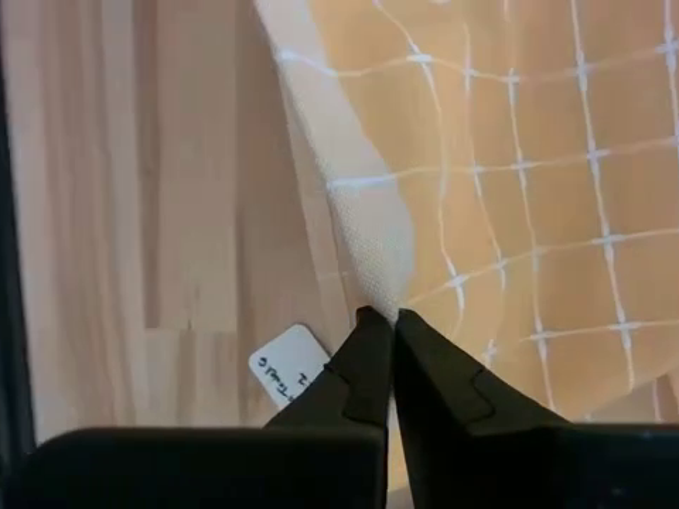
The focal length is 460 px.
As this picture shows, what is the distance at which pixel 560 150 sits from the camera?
19.0 centimetres

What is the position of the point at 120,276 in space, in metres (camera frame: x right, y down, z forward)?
(-0.104, 0.010, 0.223)

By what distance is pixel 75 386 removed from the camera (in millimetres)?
236

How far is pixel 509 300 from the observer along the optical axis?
0.631 feet

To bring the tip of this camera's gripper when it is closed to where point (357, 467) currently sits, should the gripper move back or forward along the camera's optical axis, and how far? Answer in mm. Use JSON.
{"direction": "back", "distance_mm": 72}

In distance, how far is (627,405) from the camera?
19.7 cm

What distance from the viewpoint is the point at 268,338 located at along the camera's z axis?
0.219 metres

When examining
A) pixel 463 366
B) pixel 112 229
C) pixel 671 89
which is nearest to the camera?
pixel 463 366

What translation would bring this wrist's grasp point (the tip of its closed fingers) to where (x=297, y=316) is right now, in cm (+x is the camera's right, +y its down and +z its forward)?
(-3.4, 1.0, 10.6)

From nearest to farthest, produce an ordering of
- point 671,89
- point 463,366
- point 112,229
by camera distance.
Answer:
1. point 463,366
2. point 671,89
3. point 112,229

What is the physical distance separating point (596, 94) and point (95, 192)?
0.226 meters

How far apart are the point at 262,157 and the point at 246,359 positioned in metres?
0.095

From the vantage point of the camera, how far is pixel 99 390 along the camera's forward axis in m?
0.235

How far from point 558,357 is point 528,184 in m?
0.076

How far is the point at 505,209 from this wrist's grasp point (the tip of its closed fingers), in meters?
0.106

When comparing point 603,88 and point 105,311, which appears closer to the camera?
point 603,88

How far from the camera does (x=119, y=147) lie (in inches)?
8.41

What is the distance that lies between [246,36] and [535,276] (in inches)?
6.36

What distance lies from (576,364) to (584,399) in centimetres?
1.6

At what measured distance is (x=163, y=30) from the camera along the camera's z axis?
0.665 feet

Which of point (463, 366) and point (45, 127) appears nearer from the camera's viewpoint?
point (463, 366)

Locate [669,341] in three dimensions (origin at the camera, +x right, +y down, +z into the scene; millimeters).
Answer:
(143, 38, 192)

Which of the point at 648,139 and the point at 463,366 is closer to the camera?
the point at 463,366

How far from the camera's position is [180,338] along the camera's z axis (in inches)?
8.85

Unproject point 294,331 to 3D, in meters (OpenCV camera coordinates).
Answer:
(-0.021, 0.036, 0.216)

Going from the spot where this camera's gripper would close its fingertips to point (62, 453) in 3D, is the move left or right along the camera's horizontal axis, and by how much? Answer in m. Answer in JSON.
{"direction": "left", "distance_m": 0.036}

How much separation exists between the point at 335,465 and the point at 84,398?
9.63 inches
